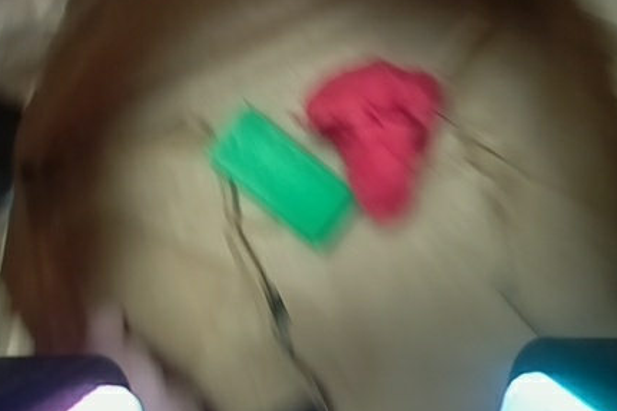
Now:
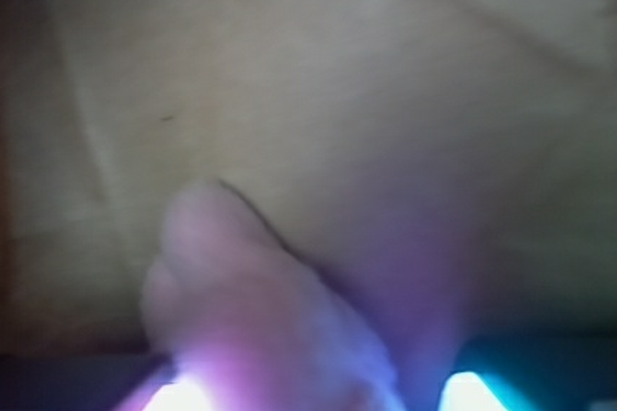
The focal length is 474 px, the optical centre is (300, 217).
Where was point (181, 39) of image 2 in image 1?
[115, 270]
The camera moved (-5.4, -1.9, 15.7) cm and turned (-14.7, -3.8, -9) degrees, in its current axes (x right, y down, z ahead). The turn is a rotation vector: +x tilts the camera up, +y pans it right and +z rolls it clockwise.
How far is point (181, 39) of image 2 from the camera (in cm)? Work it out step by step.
Match in image 1: (115, 270)
Lens distortion: small
With the camera's turn undone = (115, 270) rotated by (14.7, 3.8, 9) degrees = (152, 121)
Shift in y = 121 − 39 = 82 px
Pixels from centre = 121 − 217 = -96 px
Depth = (focal length × move down − pixels from centre × move ahead) / shift = (474 × (-1.9) − (-96) × 15.7) / 82 = (-900.6 − (-1507.2)) / 82 = 606.6 / 82 = 7.4 cm
